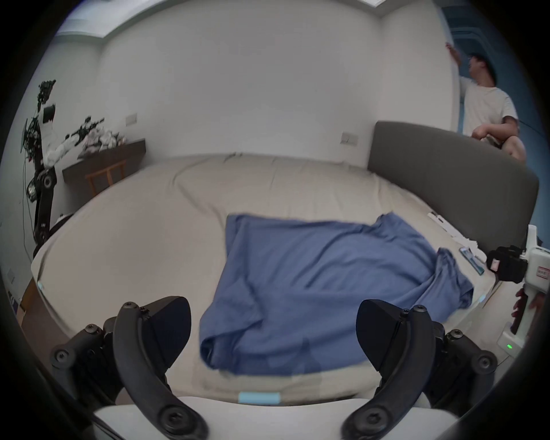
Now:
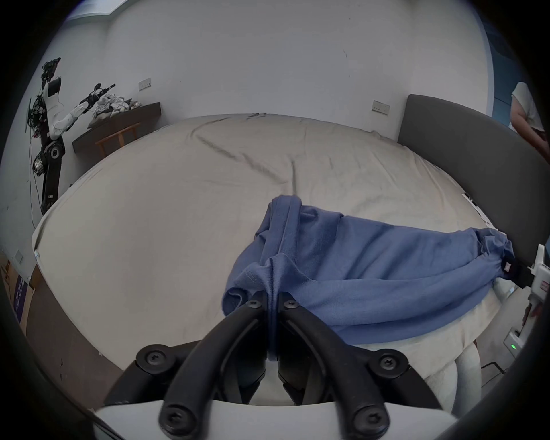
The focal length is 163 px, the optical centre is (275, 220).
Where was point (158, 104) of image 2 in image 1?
[143, 141]
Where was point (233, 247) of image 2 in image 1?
[205, 290]
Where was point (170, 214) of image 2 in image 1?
[160, 264]
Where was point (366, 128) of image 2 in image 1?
[336, 160]
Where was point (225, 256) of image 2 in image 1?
[200, 296]
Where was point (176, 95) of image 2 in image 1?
[160, 134]
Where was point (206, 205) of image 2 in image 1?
[186, 258]
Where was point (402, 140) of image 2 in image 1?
[372, 166]
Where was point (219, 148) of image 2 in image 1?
[197, 200]
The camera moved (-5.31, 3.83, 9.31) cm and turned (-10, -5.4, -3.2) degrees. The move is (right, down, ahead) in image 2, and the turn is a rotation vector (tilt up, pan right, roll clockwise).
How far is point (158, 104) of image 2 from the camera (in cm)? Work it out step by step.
Same point in image 1: (143, 141)
Lens distortion: too large to triangulate
Estimated depth ≈ 101.0 cm
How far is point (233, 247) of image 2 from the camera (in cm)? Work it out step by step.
Same point in image 1: (205, 290)
Lens distortion: too large to triangulate
Estimated depth ≈ 18.9 cm
